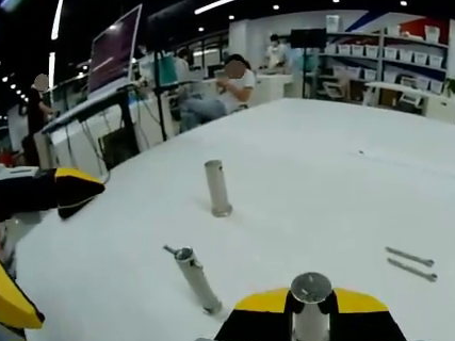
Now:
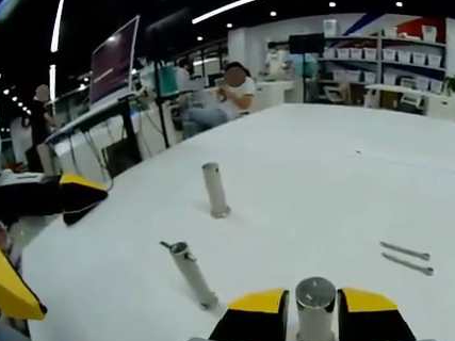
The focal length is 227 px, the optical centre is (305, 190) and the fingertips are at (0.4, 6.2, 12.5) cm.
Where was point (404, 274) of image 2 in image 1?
[408, 280]
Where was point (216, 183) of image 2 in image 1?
[219, 182]
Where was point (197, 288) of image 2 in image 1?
[201, 293]
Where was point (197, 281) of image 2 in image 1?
[202, 287]
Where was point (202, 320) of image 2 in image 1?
[205, 323]
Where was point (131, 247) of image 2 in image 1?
[129, 244]
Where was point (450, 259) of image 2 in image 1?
[452, 263]
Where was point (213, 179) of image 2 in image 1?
[216, 177]
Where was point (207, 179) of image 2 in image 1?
[209, 177]
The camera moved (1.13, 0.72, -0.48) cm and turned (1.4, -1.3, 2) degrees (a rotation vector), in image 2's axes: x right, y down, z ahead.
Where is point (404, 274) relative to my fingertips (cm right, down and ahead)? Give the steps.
Same point in image 1: (408, 280)
Lens distortion: too large to triangulate
Estimated depth ≈ 17.7 cm
Right of the camera ≈ 8.7 cm
Down from the camera ≈ 7.4 cm
From the fingertips = (right, down, depth) − fingertips = (8.7, 7.4, 17.7) − (0.4, 6.2, 12.5) = (8.3, 1.2, 5.2) cm
Between the fingers? no
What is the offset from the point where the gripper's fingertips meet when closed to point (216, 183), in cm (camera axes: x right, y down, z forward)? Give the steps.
Same point in image 1: (219, 182)
Lens distortion: small
With the camera's turn undone = (219, 182) rotated by (-1.4, 1.3, -2) degrees = (225, 190)
Parallax in x = 225 − 216 = 9 px, too small to triangulate
Estimated depth ≈ 24.2 cm
Right of the camera ≈ -10.1 cm
Down from the camera ≈ -0.7 cm
From the fingertips = (right, down, depth) − fingertips = (-10.1, -0.7, 24.2) − (0.4, 6.2, 12.5) = (-10.5, -6.9, 11.7) cm
Between the fingers? no
